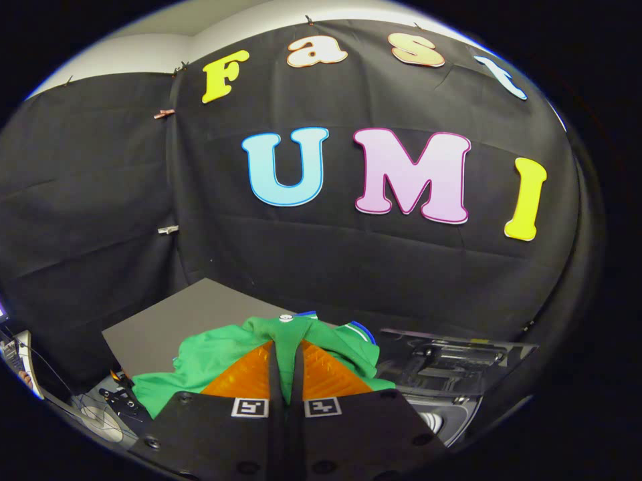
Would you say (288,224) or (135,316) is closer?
(135,316)

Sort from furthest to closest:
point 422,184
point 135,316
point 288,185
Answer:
point 288,185 → point 422,184 → point 135,316

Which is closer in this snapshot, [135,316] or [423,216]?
[135,316]

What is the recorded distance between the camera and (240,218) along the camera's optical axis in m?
0.886

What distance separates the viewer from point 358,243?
29.46 inches

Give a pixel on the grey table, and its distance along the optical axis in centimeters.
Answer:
(170, 324), 31.3 centimeters

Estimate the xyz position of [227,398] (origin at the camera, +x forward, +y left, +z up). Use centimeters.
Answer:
(5.8, 3.4, -7.1)

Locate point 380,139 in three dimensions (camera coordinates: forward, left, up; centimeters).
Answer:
(60.3, -19.5, 35.9)

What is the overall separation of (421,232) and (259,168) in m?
0.639

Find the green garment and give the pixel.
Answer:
[210,361]

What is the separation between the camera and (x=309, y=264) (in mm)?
842

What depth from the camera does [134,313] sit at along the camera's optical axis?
2.526 feet

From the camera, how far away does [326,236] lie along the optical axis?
0.782 meters

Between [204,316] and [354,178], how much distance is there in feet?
1.994

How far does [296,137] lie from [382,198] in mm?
378

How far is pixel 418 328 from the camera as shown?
2.491 feet

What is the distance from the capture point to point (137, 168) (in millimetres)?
729

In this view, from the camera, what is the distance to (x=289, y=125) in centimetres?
67.6

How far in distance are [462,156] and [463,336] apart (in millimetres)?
777
